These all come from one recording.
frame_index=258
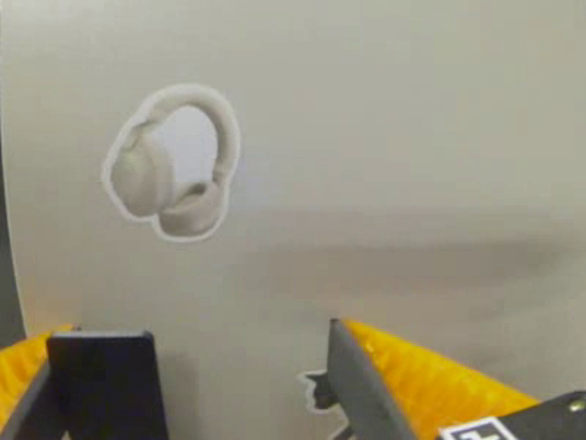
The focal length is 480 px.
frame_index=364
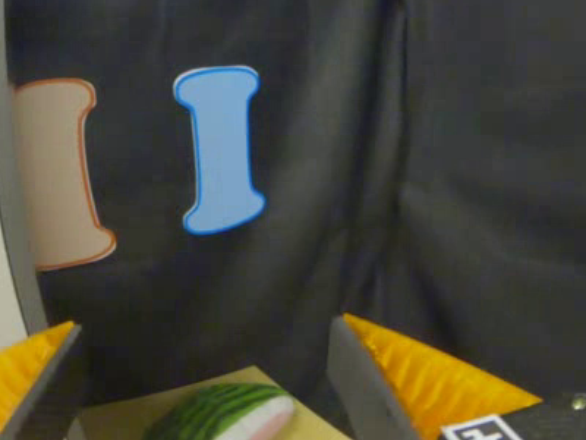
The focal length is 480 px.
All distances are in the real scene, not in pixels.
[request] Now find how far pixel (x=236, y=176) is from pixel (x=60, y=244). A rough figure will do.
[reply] approximately 30 cm
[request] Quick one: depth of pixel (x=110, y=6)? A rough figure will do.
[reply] approximately 56 cm
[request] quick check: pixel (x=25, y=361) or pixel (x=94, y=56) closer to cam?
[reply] pixel (x=25, y=361)
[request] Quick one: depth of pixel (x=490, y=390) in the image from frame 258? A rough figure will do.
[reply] approximately 11 cm
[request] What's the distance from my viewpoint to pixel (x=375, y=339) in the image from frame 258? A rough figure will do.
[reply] approximately 15 cm
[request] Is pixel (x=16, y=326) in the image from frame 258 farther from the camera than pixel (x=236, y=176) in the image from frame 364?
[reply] no
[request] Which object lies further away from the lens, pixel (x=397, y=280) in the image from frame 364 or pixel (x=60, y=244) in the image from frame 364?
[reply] pixel (x=397, y=280) in the image from frame 364
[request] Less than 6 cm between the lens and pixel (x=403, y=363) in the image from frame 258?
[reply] no
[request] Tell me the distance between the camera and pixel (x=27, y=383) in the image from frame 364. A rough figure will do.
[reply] approximately 11 cm
